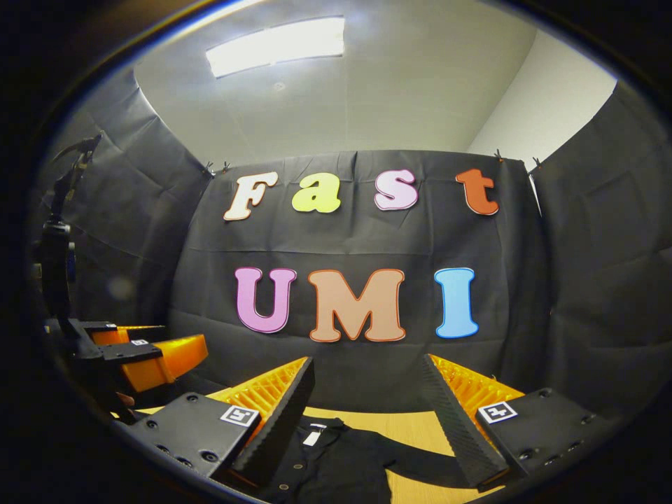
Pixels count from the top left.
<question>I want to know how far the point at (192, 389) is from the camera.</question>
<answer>That's 79.8 centimetres.</answer>
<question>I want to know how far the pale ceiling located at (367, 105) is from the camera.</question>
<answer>That's 175.7 centimetres.</answer>
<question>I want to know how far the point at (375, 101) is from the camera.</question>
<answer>That's 170.4 centimetres.</answer>
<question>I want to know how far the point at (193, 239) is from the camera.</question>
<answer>That's 114.0 centimetres.</answer>
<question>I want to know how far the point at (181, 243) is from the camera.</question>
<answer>That's 112.5 centimetres.</answer>
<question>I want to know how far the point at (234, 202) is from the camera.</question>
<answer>That's 117.1 centimetres.</answer>
